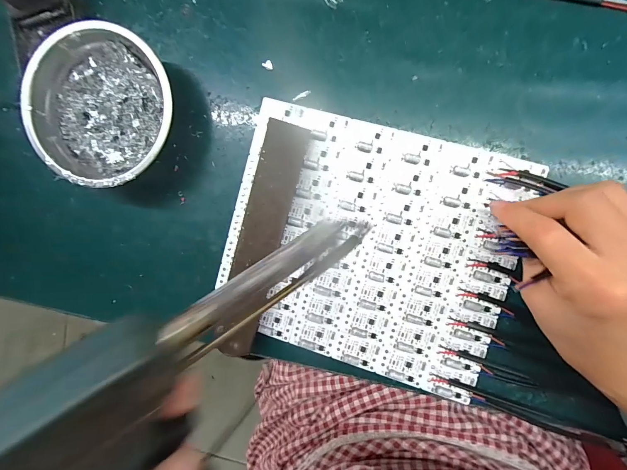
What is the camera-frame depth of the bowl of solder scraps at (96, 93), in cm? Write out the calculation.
Opposite edges: (95, 20), (95, 188)
Real size across the view ≈ 14.7 cm
Size in pixels = 188 − 20 = 168 px
Focal length ≈ 310 px
Distance = focal length × real size ÷ size in pixels = 310 × 14.7 ÷ 168 = 27.1 cm
